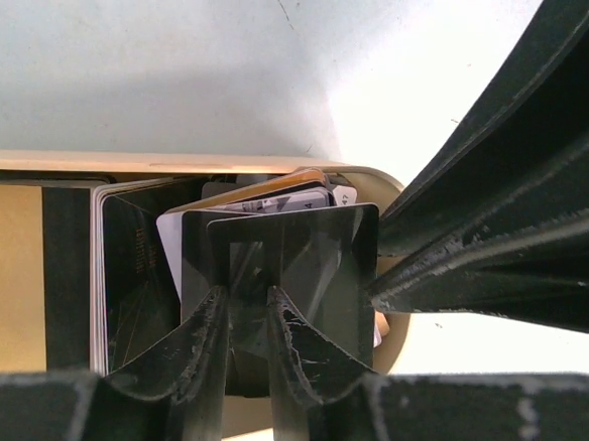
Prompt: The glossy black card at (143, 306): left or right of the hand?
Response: left

